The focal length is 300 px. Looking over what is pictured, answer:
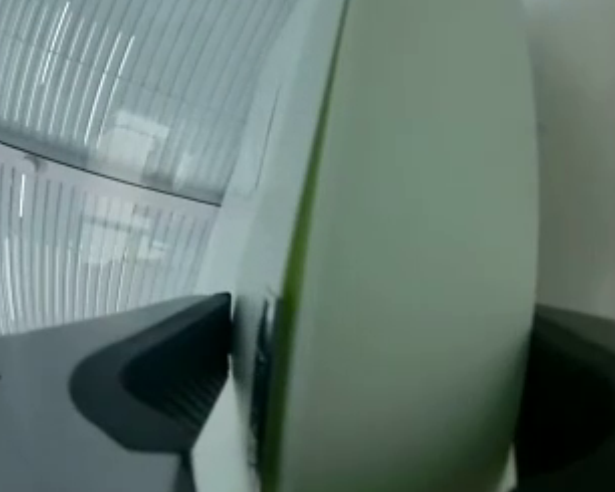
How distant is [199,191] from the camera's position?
0.552m

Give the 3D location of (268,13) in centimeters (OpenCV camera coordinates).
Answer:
(-7.9, -37.5, 40.4)

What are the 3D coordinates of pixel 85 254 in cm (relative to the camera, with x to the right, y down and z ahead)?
(-41.7, 3.8, 53.9)

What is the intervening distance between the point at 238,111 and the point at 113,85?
0.694ft

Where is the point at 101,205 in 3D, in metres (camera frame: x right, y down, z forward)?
(-0.362, -0.050, 0.498)

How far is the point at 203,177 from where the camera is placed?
0.542 metres

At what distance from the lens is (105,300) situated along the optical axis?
2.006 ft

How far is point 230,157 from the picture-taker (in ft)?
1.764

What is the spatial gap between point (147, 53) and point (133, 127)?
12.4 cm

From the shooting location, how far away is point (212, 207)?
56.4 cm

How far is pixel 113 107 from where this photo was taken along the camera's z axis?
0.422 meters

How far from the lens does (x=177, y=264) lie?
2.023 ft

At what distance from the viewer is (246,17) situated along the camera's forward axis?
0.398 metres

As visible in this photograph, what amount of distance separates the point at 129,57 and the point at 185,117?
0.438 ft

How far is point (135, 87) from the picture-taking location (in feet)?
1.364
